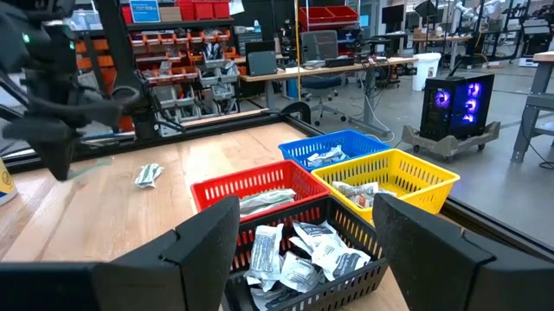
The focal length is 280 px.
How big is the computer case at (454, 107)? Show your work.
Real span ≈ 57.6 cm
Edges: (422, 107), (488, 107)
Apparent span = 488 - 422 = 66 px
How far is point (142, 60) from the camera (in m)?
2.16
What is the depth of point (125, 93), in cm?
61.4
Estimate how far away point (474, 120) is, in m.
2.34
